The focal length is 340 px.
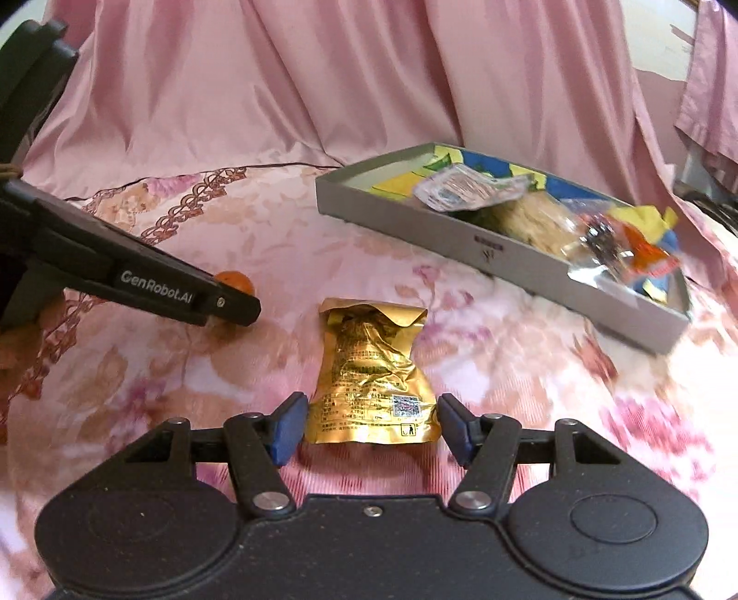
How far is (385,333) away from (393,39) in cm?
47.6

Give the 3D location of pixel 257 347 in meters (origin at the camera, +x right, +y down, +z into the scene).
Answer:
(-0.068, 0.017, 0.196)

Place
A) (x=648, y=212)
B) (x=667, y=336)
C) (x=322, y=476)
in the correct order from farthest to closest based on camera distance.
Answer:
1. (x=648, y=212)
2. (x=667, y=336)
3. (x=322, y=476)

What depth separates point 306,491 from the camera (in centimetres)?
13.5

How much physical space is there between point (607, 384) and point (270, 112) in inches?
23.20

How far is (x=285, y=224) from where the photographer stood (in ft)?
1.024

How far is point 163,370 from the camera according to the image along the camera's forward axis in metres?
0.176

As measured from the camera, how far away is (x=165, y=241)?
11.19 inches

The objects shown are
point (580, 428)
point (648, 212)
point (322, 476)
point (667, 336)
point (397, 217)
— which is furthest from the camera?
point (648, 212)

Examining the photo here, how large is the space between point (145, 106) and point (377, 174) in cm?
46.3

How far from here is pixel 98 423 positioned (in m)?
0.143

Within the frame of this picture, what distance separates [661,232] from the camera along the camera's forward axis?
0.963ft

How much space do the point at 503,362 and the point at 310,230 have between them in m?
0.204

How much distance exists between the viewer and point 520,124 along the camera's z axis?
396mm

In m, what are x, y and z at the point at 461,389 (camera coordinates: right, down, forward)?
(0.048, 0.038, 0.182)

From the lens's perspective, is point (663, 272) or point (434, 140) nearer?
point (663, 272)

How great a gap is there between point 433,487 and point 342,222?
0.248 m

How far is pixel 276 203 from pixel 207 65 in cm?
37.6

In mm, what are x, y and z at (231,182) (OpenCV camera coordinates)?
(-180, -174, 390)

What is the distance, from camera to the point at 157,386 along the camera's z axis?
16.8 cm

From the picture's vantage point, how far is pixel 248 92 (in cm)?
47.1

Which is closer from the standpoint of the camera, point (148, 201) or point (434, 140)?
point (148, 201)

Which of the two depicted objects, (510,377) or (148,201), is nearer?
(510,377)
